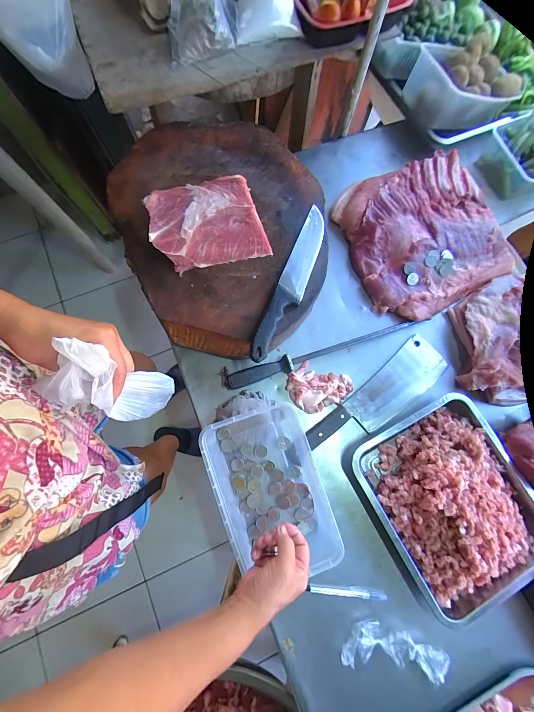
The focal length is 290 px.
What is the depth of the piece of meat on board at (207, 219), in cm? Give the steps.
Edges: (148, 236), (258, 214)
True span across the line of sight ≈ 19.0 cm
Apparent span = √((258 − 148)² + (236 − 214)²) = 112 px
Distance = focal length × true span / apparent span = 290 × 19.0 / 112 = 49.2 cm
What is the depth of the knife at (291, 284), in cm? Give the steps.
Edges: (322, 212), (255, 363)
True span across the line of sight ≈ 28.5 cm
Apparent span = √((322 − 255)² + (363 − 212)²) = 165 px
Distance = focal length × true span / apparent span = 290 × 28.5 / 165 = 50.1 cm
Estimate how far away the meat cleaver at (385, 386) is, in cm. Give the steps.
Edges: (311, 450), (429, 343)
True span across the line of sight ≈ 30.7 cm
Apparent span = √((429 − 311)² + (450 − 343)²) = 159 px
Distance = focal length × true span / apparent span = 290 × 30.7 / 159 = 56.0 cm
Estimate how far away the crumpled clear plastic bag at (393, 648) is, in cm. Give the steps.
Edges: (344, 643), (450, 665)
True span across the line of sight ≈ 17.2 cm
Apparent span = √((450 − 344)² + (665 − 643)²) = 108 px
Distance = focal length × true span / apparent span = 290 × 17.2 / 108 = 46.2 cm
